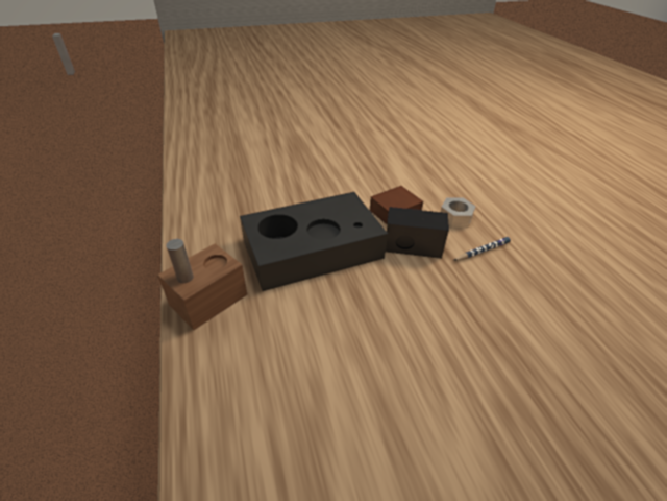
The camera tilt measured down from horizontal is 41°.
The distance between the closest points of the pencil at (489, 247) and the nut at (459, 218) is 4 centimetres.
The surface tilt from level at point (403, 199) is 0°.
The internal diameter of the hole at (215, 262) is 2 centimetres.
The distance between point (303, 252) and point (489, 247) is 22 centimetres.
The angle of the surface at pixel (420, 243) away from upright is 0°.
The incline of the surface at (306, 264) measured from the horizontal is 90°.
